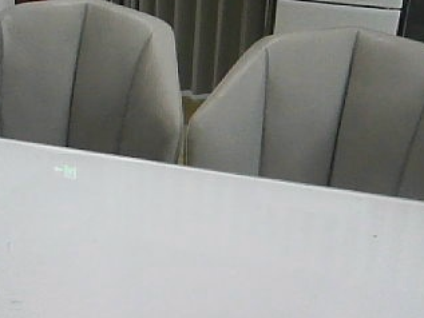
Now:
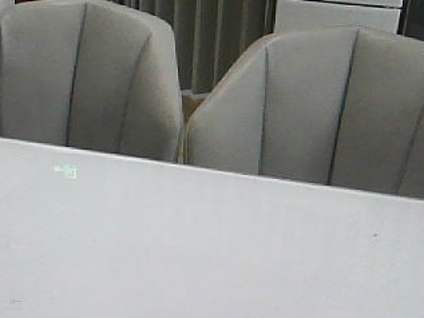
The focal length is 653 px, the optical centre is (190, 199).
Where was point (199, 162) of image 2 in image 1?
[199, 163]
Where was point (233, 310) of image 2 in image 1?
[232, 311]
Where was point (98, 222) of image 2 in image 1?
[98, 223]
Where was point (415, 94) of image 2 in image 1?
[414, 95]
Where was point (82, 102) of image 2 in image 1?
[82, 102]
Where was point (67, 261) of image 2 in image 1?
[67, 261]
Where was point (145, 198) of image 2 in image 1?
[145, 199]
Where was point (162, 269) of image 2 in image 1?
[162, 269]
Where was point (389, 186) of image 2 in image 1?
[389, 187]
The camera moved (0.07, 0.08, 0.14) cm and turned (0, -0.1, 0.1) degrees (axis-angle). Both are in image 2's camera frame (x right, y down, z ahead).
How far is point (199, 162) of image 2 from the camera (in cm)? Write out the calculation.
In image 1: (199, 163)
Lens distortion: small
Without the rotation = (199, 163) rotated by (0, 0.1, -0.1) degrees = (200, 163)
Disparity in x = 200 - 199 = 1 px, too small to triangulate
Estimated depth ≈ 111.1 cm
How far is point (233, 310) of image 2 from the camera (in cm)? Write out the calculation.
In image 1: (232, 311)
Lens distortion: small
Without the rotation = (232, 311) rotated by (0, 0.1, -0.1) degrees = (233, 311)
Disparity in y = 311 - 310 = 1 px, too small to triangulate
Estimated depth ≈ 59.1 cm
